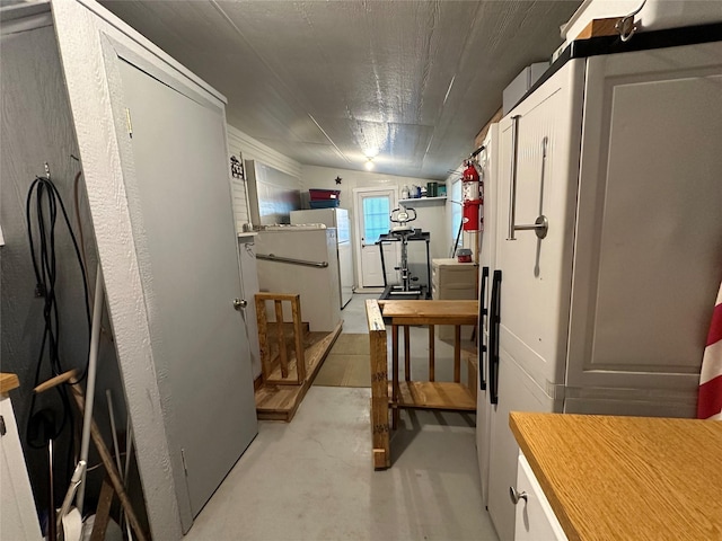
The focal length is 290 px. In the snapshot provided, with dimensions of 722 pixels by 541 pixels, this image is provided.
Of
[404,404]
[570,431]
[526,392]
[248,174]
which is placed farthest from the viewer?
[248,174]

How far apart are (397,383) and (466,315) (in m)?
0.76

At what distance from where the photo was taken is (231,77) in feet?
7.20

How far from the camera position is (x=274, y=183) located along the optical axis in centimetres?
432

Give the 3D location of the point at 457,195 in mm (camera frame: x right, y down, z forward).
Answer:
(1719, -1337, 5168)

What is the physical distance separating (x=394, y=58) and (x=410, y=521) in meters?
2.59

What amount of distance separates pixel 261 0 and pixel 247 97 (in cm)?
134

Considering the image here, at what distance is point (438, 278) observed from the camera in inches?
145

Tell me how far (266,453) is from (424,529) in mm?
1100

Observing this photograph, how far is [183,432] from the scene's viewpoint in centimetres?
143

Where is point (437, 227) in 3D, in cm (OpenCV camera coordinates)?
(163, -93, 619)

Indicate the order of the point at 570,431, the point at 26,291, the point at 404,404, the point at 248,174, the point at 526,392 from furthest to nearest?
the point at 248,174, the point at 404,404, the point at 26,291, the point at 526,392, the point at 570,431

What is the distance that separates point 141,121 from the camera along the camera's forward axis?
4.06ft

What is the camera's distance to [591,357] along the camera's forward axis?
837mm

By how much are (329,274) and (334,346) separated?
3.07 ft

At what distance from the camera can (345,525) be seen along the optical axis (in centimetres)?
148

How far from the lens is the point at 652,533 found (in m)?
0.42

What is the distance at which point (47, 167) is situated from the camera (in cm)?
120

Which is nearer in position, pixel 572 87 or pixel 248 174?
pixel 572 87

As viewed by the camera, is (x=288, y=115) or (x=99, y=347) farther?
(x=288, y=115)

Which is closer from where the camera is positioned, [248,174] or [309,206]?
[248,174]

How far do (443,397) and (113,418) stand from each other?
197cm

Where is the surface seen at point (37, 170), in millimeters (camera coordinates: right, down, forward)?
(-1341, -414, 1203)
